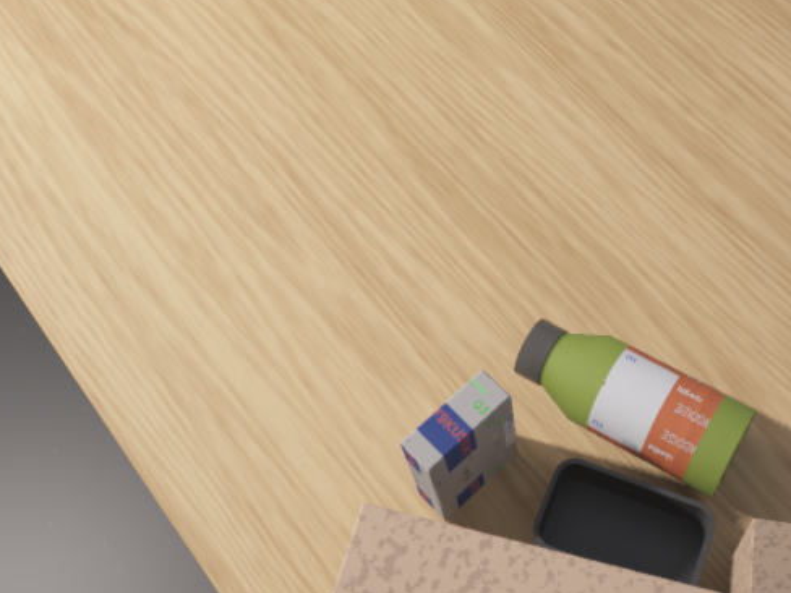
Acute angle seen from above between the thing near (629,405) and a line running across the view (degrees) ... 34°
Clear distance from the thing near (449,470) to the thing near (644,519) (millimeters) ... 24 millimetres
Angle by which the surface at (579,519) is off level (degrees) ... 0°
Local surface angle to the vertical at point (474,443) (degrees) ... 1°
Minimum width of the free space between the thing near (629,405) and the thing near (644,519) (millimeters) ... 7 millimetres
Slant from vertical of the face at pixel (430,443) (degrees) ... 90°
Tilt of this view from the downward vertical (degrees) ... 28°
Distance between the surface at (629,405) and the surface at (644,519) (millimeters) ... 57 millimetres
